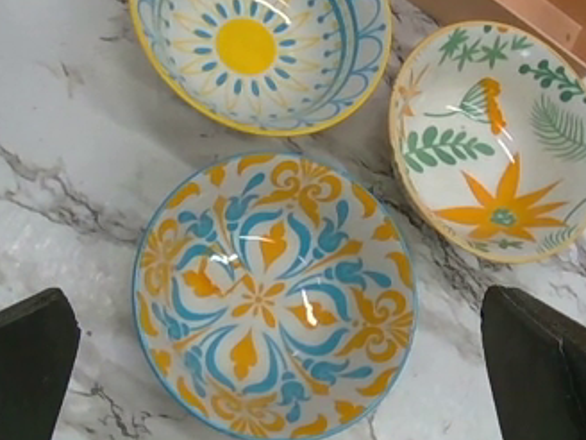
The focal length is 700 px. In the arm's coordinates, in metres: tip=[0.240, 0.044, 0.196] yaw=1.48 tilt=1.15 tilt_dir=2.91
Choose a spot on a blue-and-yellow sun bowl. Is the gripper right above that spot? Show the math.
Blue-and-yellow sun bowl: pixel (259, 4)
Where the gripper would land: (181, 350)
Offset right in the picture ≈ 0.035 m
Offset up in the picture ≈ 0.176 m
Picture right, in the arm's axes = (cos(yaw), sin(yaw)) = (cos(1.48), sin(1.48)) = (0.091, 0.996)
Picture up, in the arm's axes = (-sin(yaw), cos(yaw)) = (-0.996, 0.091)
Move = offset right × picture right + offset up × picture up = 0.035 × (0.091, 0.996) + 0.176 × (-0.996, 0.091) = (-0.172, 0.051) m
New position = tip + move = (0.240, 0.044) + (-0.172, 0.051) = (0.068, 0.095) m
Distance to move = √((-0.172)² + 0.051²) = 0.179 m
Lined up (within 0.02 m)? 0.179 ≥ 0.02, so no
